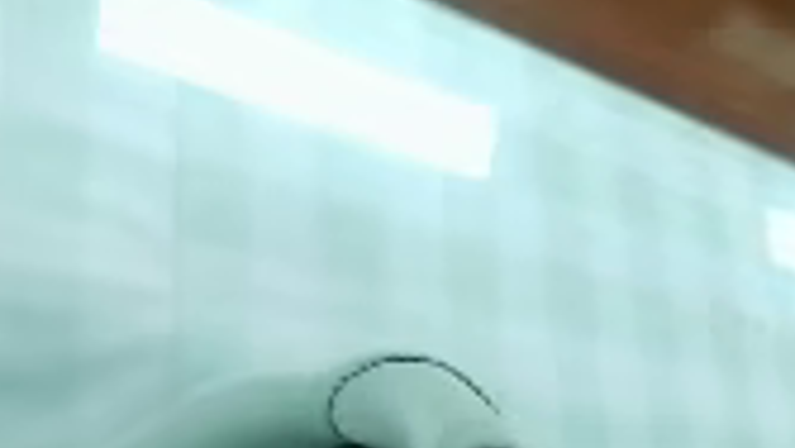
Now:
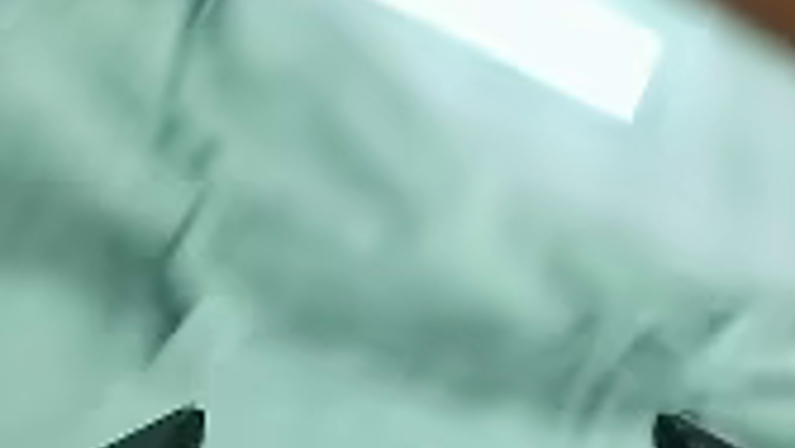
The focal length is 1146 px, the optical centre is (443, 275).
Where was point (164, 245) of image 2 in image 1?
out of view
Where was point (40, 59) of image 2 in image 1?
out of view
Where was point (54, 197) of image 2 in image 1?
out of view
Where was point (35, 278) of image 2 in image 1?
out of view
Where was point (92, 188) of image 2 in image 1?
out of view
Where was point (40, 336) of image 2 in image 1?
out of view
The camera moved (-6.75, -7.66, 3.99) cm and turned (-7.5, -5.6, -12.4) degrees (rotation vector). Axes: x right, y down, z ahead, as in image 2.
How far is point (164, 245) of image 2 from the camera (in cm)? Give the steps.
In image 1: out of view, so can't triangulate
Estimated depth ≈ 36.3 cm
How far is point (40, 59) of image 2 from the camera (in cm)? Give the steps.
In image 1: out of view, so can't triangulate
Estimated depth ≈ 34.5 cm
